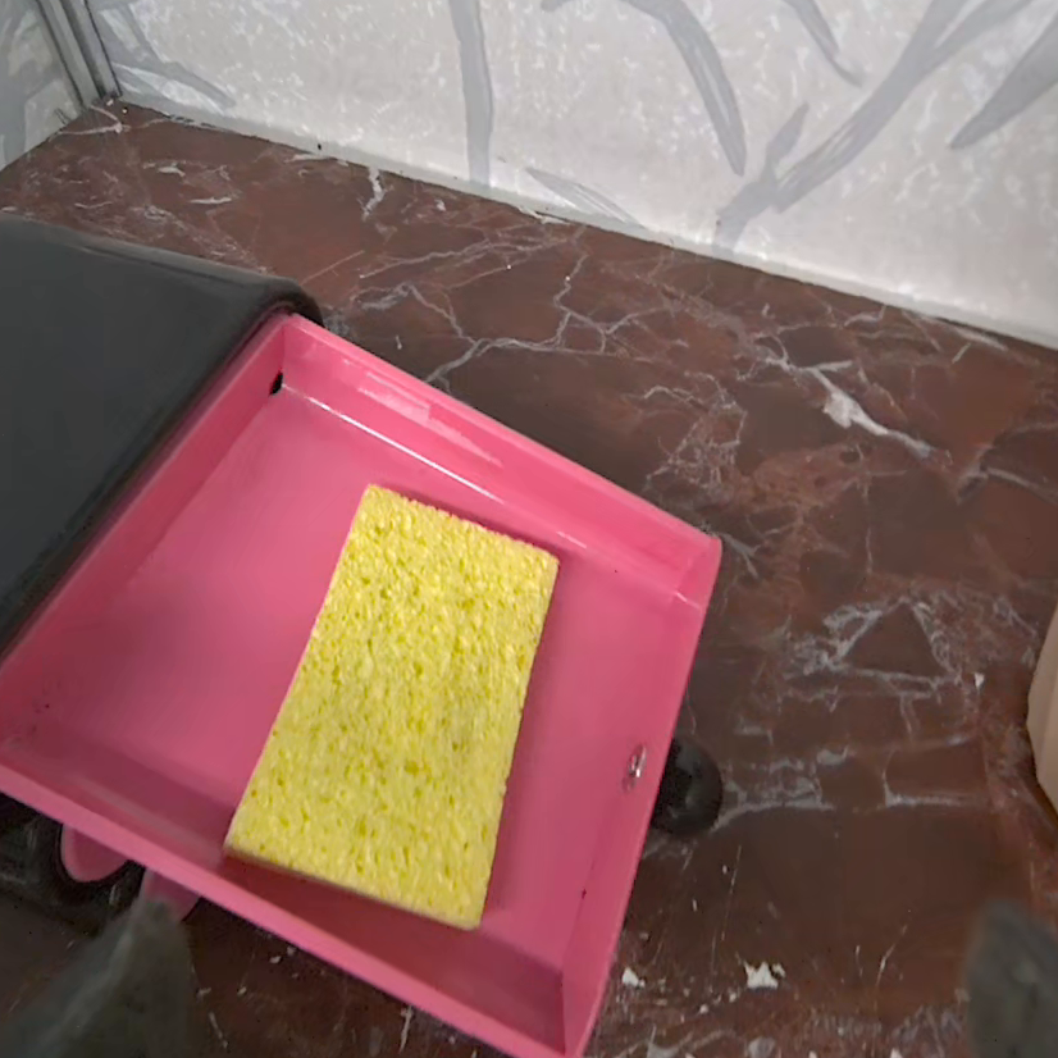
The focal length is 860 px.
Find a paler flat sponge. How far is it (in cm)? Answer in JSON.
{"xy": [397, 721], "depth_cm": 27.6}
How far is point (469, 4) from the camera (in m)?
0.604
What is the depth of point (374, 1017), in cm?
32.5
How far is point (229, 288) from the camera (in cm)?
30.2
